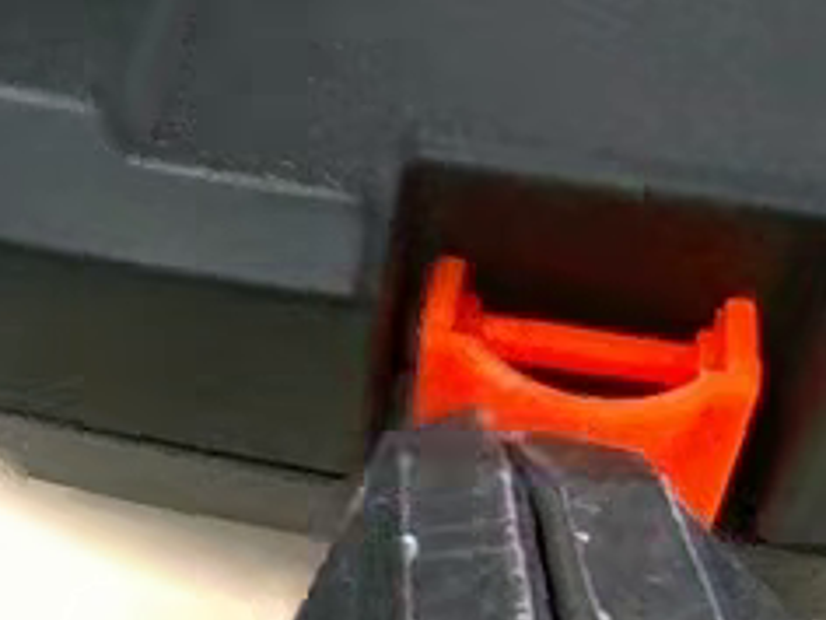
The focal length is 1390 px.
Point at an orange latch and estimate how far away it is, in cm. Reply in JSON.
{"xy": [575, 359], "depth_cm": 10.1}
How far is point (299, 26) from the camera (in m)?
0.11
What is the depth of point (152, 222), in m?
0.10
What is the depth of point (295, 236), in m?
0.10
